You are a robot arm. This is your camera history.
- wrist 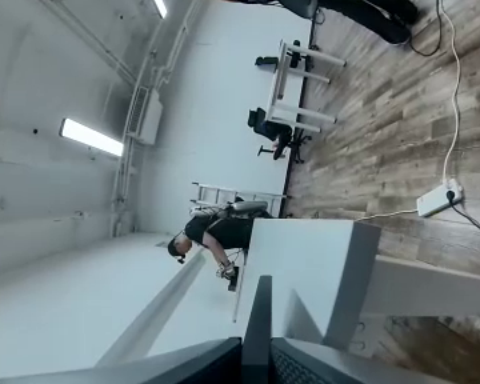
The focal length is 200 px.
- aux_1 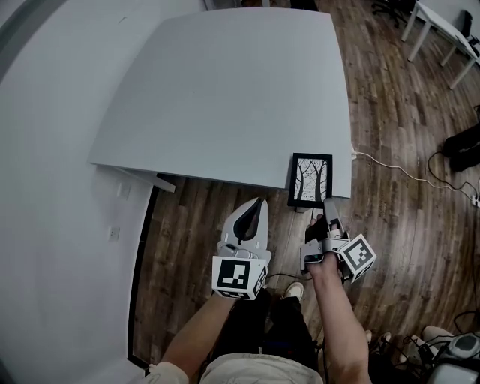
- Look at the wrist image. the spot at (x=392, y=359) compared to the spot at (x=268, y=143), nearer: the spot at (x=392, y=359)
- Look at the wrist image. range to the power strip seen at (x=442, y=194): 0.6 m
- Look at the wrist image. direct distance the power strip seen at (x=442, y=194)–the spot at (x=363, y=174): 0.7 m
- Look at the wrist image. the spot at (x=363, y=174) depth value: 1.3 m
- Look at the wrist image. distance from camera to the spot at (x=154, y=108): 3.8 m
